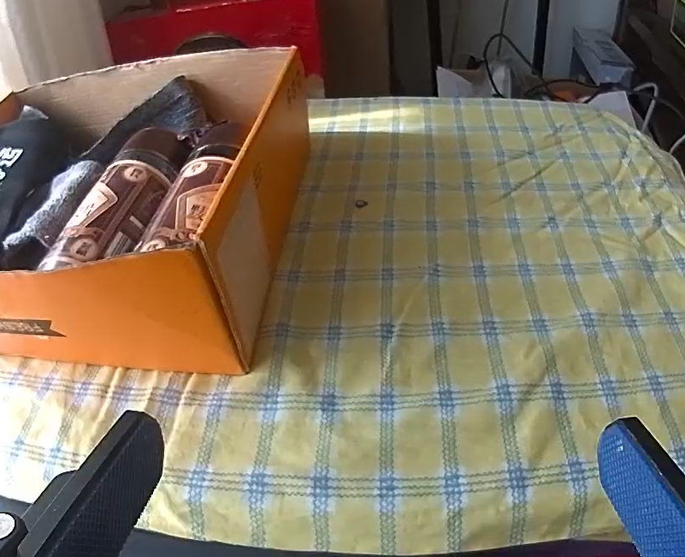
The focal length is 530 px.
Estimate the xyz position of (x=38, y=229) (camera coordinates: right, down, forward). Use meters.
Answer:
(-0.194, -0.029, 0.293)

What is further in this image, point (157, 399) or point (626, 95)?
point (626, 95)

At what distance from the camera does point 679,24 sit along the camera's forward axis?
657mm

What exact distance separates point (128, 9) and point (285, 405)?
2.363 feet

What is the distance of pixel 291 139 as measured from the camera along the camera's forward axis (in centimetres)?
35.9

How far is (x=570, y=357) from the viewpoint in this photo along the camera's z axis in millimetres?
263

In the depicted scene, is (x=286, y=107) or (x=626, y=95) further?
(x=626, y=95)

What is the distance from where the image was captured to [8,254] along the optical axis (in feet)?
1.010

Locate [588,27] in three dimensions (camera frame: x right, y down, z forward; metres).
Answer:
(0.554, -0.571, 1.003)

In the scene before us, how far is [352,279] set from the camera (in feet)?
1.068

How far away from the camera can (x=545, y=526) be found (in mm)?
207

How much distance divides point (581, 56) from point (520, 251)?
0.885 meters

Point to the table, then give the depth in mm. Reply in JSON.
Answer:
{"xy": [480, 295], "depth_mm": 305}

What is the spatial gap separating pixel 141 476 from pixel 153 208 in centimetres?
24.6

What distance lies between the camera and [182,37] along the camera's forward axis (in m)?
0.673

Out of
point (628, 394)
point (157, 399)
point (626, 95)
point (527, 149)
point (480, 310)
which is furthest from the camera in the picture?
point (626, 95)

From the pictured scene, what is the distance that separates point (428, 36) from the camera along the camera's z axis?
0.983 meters

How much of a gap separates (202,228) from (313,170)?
21.3 cm
